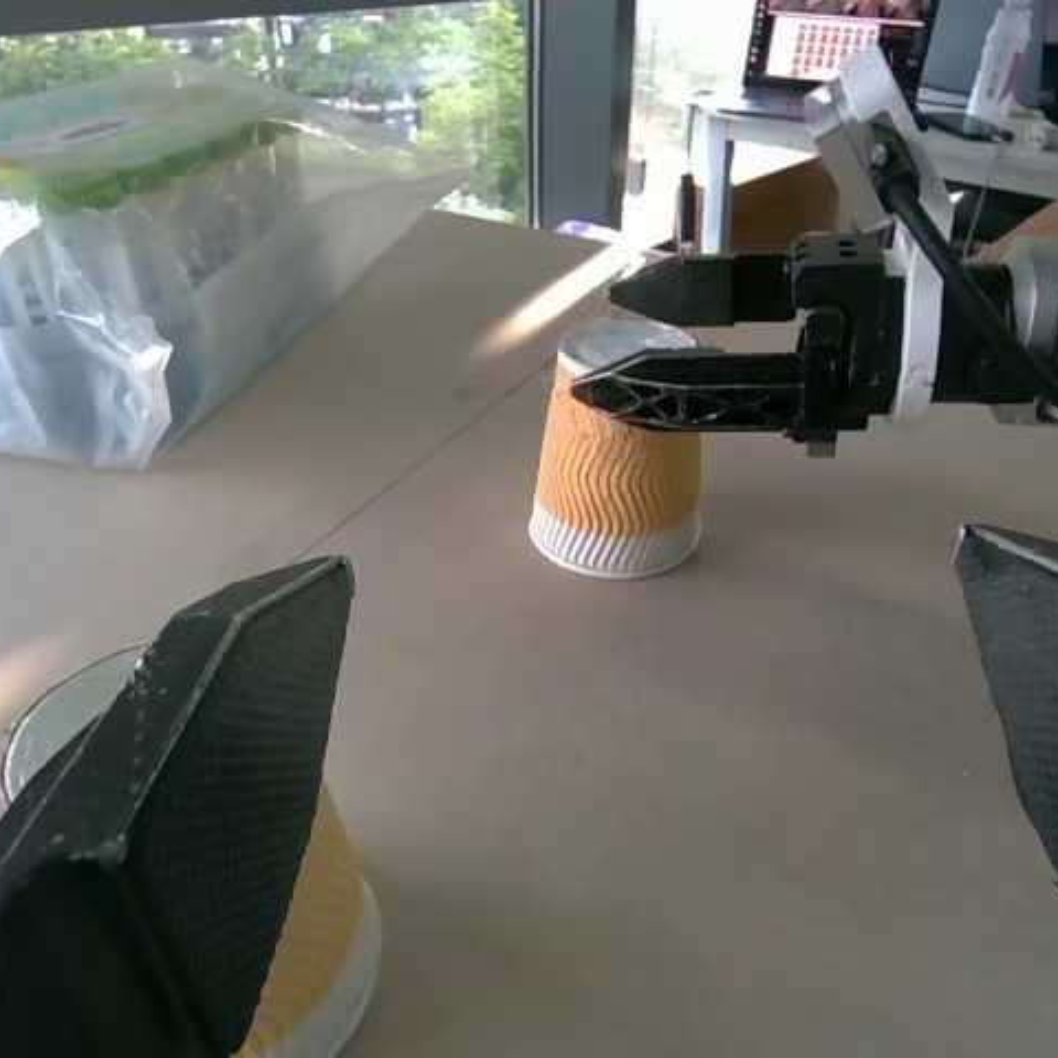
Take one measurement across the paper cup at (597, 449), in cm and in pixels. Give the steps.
Physical size ≈ 6.3 cm
Endpoints: (543, 449), (699, 449)
Apparent size = 699 − 543 = 156 px
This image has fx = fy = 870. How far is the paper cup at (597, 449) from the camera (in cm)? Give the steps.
Depth = focal length × physical size / apparent size = 870 × 6.3 / 156 = 35.1 cm
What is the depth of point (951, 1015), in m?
0.213
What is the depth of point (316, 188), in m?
0.518
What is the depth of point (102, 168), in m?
0.374
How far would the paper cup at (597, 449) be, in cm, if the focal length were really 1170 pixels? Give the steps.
Depth = focal length × physical size / apparent size = 1170 × 6.3 / 156 = 47.2 cm
